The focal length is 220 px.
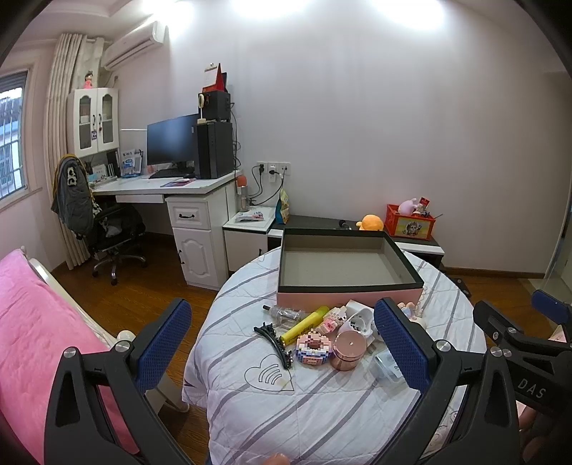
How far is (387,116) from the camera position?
123.0cm

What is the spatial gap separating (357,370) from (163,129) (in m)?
1.877

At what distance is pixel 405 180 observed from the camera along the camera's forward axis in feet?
4.545

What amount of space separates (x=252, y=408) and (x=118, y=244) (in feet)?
5.881

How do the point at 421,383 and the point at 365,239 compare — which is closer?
the point at 421,383

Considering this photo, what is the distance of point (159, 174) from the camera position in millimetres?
1555

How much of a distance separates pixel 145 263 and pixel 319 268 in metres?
1.731

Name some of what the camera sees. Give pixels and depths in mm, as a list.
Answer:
- yellow marker [304,323]: 332 mm
- white desk [168,189]: 1197 mm
- rose-gold tin [349,349]: 252 mm
- shallow pink box [346,264]: 513 mm
- black hair clip [275,340]: 309 mm
- block donut [312,349]: 285 mm

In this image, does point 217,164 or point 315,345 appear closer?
point 315,345

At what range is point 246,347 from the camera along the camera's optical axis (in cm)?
30.5

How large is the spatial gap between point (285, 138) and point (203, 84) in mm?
705

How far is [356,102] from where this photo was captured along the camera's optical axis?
1241mm

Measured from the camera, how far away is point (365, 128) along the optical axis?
1.306 m

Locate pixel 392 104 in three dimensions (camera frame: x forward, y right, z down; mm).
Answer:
(1184, 776, -905)

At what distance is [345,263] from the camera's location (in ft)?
1.696

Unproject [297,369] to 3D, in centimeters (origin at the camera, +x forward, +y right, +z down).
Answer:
(27.1, 2.5, 19.0)

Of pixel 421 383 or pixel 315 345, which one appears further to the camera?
pixel 315 345

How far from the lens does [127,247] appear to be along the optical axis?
1.667 meters
